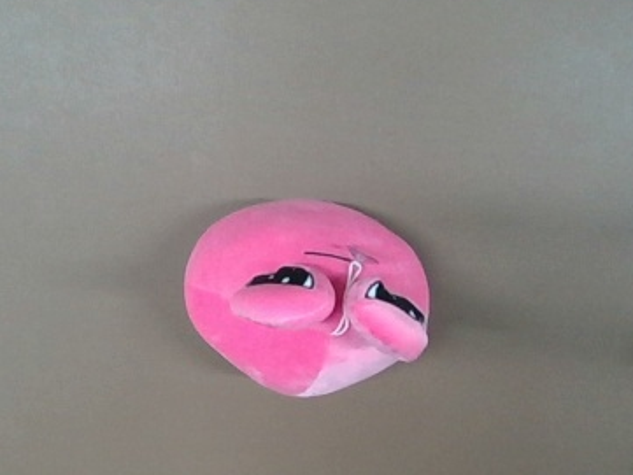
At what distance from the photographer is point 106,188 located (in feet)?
1.89

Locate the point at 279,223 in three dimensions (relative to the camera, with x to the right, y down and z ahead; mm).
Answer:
(-27, -9, 481)

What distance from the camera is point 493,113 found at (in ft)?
1.87

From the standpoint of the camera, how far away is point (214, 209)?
57.9 cm

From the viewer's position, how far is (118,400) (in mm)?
607

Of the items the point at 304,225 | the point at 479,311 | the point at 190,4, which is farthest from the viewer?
the point at 479,311

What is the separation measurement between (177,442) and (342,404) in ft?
0.52

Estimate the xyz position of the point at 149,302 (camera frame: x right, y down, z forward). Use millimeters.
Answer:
(-148, 58, 592)

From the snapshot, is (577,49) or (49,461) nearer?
(577,49)

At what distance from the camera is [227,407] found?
1.998 ft

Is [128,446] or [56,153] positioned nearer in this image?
[56,153]

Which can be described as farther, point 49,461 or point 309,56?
point 49,461

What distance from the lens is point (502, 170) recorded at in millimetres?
578

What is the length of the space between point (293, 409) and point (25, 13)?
15.99 inches

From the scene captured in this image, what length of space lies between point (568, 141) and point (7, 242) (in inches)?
19.02

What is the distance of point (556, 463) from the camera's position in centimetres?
62.2

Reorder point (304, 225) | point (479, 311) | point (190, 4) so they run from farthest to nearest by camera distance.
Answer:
point (479, 311)
point (190, 4)
point (304, 225)

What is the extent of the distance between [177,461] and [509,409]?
1.011 ft

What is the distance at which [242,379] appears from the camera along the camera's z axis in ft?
1.99

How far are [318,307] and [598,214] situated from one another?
1.001 feet

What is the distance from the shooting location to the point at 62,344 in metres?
0.60

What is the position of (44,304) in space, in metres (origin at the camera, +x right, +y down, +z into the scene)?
(-0.244, 0.060, 0.591)

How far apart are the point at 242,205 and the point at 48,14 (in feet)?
0.72
